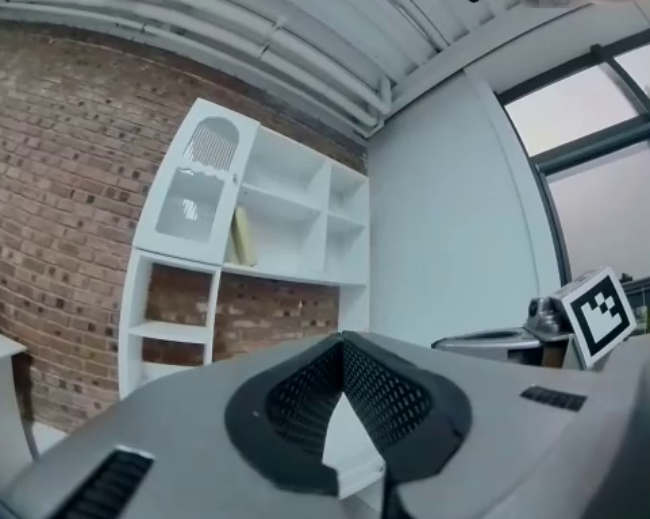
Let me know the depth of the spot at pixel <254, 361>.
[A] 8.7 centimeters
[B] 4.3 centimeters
[A] 8.7 centimeters
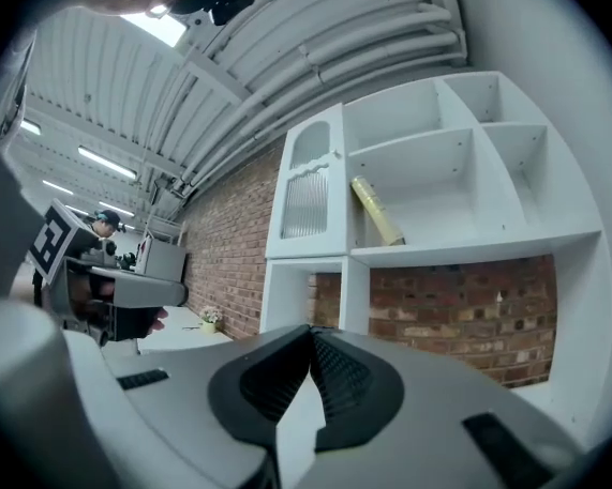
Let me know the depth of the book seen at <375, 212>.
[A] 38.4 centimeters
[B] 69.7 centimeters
[A] 38.4 centimeters
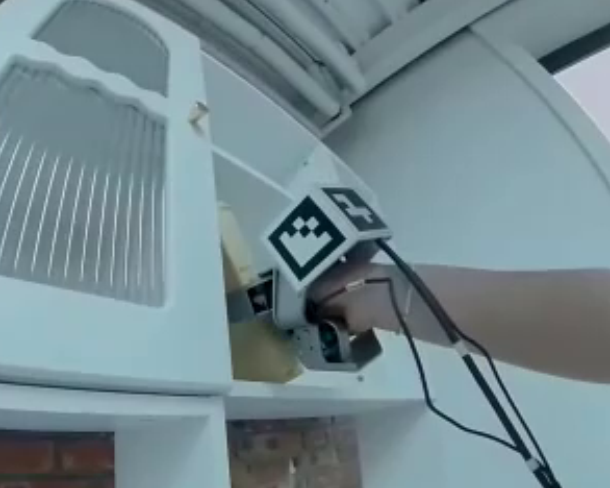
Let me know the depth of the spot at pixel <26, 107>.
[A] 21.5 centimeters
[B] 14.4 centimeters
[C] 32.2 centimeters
[A] 21.5 centimeters
